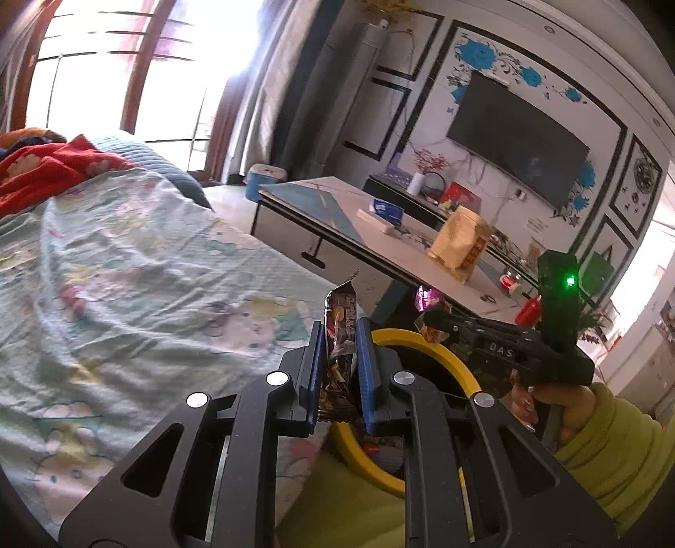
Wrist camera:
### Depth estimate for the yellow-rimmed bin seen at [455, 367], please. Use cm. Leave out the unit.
39.2

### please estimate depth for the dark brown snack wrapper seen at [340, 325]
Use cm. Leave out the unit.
11.2

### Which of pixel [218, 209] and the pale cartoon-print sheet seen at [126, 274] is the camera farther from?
pixel [218, 209]

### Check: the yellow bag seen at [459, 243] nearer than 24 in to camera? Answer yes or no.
no

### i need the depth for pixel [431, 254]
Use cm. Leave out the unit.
99.6

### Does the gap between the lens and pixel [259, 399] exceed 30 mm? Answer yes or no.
yes

